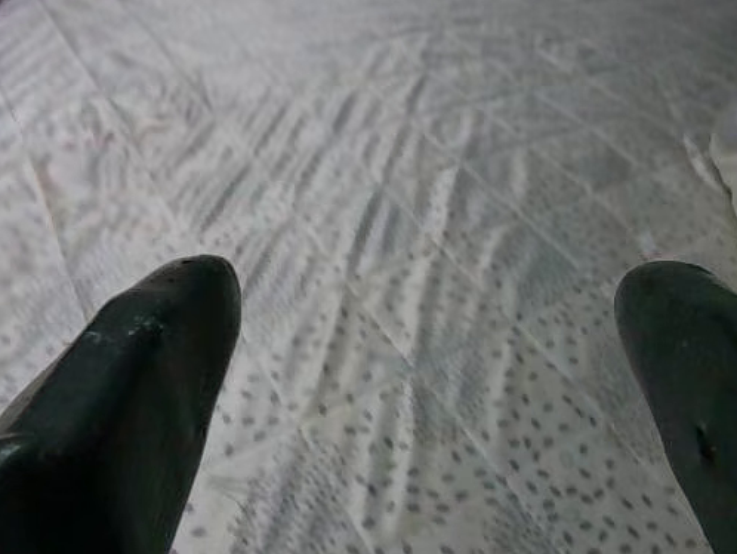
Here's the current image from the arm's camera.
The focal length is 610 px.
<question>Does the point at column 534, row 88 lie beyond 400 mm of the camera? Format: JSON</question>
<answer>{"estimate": true}</answer>
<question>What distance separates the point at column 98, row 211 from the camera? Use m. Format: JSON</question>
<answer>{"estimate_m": 0.551}</answer>
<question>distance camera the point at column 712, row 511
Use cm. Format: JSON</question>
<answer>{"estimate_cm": 7.3}</answer>
